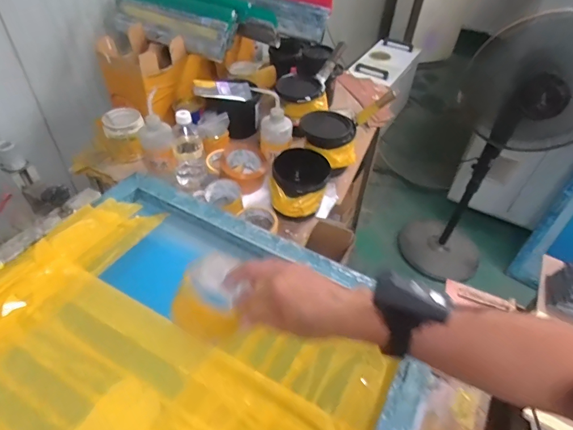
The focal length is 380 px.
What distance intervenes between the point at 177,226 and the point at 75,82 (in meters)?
0.725

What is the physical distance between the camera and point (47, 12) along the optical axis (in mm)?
1037

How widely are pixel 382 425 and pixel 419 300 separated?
0.270 meters

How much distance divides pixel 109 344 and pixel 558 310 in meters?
0.883

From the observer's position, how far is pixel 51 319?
0.633 meters

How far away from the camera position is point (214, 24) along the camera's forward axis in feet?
3.109

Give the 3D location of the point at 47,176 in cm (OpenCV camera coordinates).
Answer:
(-73.1, -11.9, 117.3)

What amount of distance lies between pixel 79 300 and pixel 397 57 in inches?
94.66

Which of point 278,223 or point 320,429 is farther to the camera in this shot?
point 278,223

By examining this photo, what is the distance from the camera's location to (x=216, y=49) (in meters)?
0.957

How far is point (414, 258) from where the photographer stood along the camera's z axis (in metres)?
2.059

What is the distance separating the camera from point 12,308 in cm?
63.9

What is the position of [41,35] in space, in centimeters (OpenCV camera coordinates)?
(-66.9, -49.1, 104.8)

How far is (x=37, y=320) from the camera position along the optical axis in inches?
25.06

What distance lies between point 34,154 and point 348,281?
99.9 cm

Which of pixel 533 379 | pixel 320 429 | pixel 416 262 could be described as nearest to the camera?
pixel 533 379

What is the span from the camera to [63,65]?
3.701 feet

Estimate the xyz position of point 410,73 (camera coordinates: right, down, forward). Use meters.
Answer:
(0.848, -0.969, 2.626)

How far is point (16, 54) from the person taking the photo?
1.009 metres

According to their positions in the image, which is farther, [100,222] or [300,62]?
[300,62]

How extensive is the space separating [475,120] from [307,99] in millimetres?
846

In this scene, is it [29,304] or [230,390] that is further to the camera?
[29,304]

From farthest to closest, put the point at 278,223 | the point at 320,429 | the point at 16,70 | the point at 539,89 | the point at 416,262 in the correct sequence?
the point at 416,262
the point at 539,89
the point at 16,70
the point at 278,223
the point at 320,429
